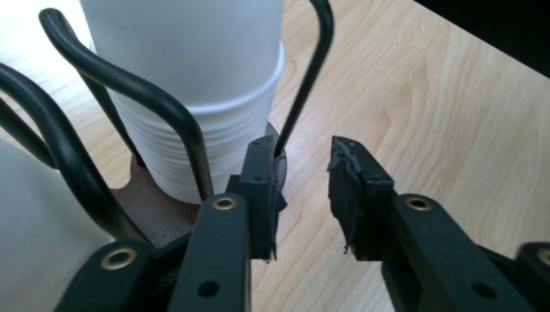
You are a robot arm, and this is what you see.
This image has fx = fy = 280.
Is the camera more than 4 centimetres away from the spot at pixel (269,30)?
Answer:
Yes
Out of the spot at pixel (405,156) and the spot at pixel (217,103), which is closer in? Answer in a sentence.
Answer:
Of the spot at pixel (405,156) and the spot at pixel (217,103), the camera is closer to the spot at pixel (217,103).
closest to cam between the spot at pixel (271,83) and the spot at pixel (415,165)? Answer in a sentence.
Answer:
Depth-wise, of the spot at pixel (271,83) and the spot at pixel (415,165), the nearer is the spot at pixel (271,83).
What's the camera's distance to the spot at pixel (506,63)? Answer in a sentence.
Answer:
The spot at pixel (506,63) has a depth from the camera of 33.4 centimetres.
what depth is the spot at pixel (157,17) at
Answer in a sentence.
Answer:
The spot at pixel (157,17) appears at a camera distance of 7.5 centimetres.
